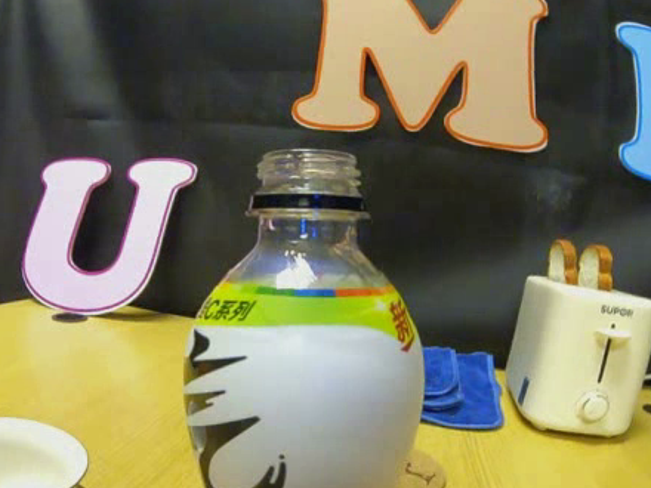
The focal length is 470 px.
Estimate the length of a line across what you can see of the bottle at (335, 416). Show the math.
True span ≈ 5.5 cm
Endpoints: (187, 416), (419, 416)
Apparent span = 419 − 187 = 232 px
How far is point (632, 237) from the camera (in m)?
0.562
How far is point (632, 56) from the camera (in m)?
0.493
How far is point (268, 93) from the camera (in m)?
0.646
